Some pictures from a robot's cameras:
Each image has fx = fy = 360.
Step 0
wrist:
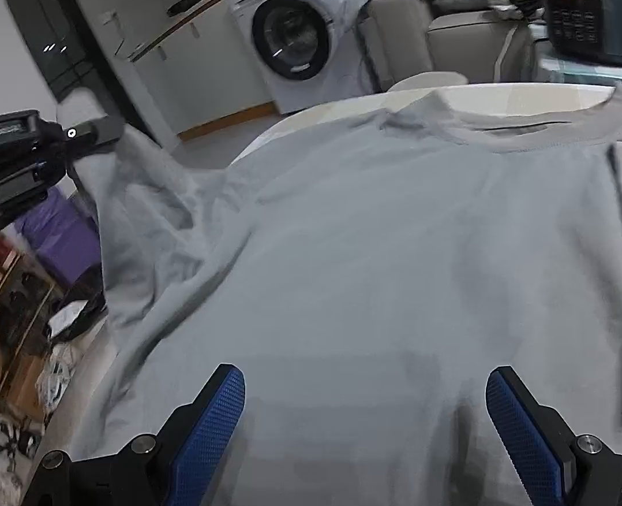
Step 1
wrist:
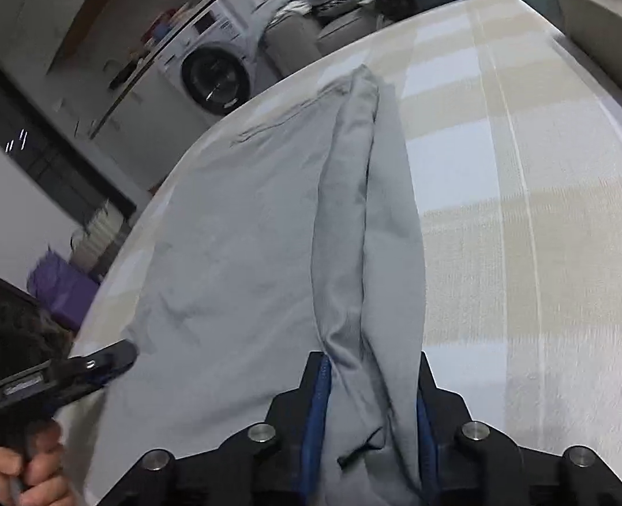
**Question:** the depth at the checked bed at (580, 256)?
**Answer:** 11.1 centimetres.

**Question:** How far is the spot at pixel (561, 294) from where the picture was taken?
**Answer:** 10.8 centimetres.

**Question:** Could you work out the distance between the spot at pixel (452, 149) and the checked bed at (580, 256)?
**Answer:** 10.8 centimetres.

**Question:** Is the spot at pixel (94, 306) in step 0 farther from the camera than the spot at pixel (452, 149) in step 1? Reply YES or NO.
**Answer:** YES.

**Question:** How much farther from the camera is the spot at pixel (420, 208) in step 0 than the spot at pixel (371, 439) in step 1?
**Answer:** 11.0 centimetres.

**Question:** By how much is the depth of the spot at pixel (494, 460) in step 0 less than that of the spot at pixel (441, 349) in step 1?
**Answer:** 2.7 centimetres.

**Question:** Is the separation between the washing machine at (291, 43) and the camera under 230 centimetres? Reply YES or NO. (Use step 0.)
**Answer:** YES.

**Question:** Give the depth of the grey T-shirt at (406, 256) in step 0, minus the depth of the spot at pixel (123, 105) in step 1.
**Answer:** -211.8 centimetres.

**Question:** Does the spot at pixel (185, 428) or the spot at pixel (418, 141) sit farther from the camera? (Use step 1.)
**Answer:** The spot at pixel (418, 141).

